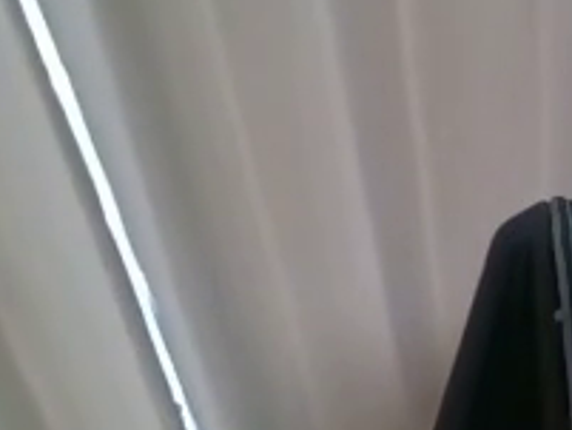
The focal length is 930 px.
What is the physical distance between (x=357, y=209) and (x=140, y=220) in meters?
0.180

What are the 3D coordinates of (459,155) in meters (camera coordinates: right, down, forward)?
(0.161, -0.057, 0.854)

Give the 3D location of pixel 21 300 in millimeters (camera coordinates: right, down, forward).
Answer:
(-220, 75, 872)

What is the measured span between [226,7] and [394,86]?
0.155 m

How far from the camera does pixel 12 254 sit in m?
0.840

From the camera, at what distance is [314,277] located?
0.893 metres

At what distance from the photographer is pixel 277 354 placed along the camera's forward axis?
3.110 feet

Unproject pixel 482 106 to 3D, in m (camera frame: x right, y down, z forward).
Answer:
(0.176, -0.099, 0.823)

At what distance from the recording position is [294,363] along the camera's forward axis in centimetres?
96.0

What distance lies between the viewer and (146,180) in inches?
31.16

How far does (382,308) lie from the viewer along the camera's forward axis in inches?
35.91

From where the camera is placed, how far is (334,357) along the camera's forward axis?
37.65 inches

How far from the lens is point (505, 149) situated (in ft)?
2.783

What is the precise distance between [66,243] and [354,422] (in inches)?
14.91

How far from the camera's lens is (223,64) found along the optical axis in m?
0.768

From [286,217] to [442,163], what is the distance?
15.2 centimetres
